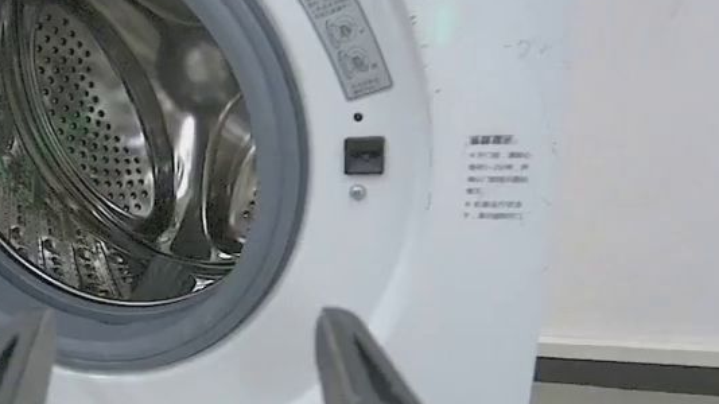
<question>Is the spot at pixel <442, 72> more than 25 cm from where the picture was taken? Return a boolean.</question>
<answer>true</answer>
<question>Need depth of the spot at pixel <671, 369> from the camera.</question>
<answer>approximately 99.2 cm</answer>
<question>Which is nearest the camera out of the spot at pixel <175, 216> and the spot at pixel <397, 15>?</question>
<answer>the spot at pixel <397, 15></answer>
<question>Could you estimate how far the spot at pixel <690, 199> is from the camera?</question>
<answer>approximately 92.5 cm</answer>
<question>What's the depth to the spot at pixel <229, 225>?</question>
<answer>approximately 84.1 cm</answer>
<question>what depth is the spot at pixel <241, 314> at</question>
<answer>approximately 44.9 cm</answer>
